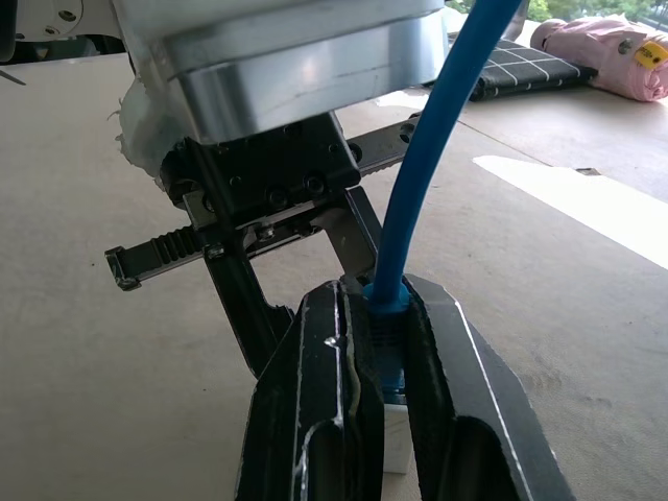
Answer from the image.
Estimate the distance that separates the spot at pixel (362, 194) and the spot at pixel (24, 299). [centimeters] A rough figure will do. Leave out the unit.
17
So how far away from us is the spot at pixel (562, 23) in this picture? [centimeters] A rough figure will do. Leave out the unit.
54
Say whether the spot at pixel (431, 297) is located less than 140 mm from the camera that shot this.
yes
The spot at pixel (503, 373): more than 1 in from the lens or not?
yes
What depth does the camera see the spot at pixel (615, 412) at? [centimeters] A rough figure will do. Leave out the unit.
15
